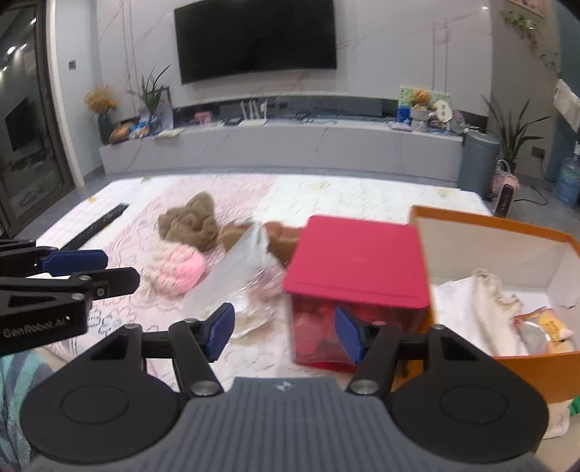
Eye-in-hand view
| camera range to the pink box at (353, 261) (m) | 0.227 |
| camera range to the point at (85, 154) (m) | 2.184 |
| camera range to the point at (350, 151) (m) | 1.675 |
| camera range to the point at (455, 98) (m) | 1.451 |
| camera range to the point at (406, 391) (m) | 0.053 |
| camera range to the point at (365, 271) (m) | 0.216 |
